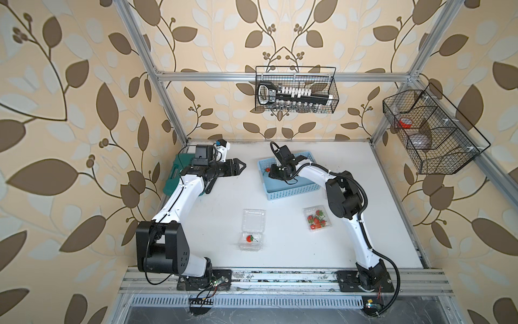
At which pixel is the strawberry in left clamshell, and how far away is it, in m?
(249, 238), 0.841 m
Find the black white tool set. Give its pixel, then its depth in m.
(268, 93), 0.860 m
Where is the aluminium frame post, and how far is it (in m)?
(123, 5), 0.728 m
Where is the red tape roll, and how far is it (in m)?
(401, 124), 0.837 m
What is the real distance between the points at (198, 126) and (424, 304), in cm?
131.0
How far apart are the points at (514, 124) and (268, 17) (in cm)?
85.1
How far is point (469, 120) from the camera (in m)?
0.655
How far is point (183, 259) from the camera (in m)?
0.462
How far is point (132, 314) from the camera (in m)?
0.700
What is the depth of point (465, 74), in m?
0.691
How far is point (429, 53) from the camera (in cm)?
84.2
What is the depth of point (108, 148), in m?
0.687
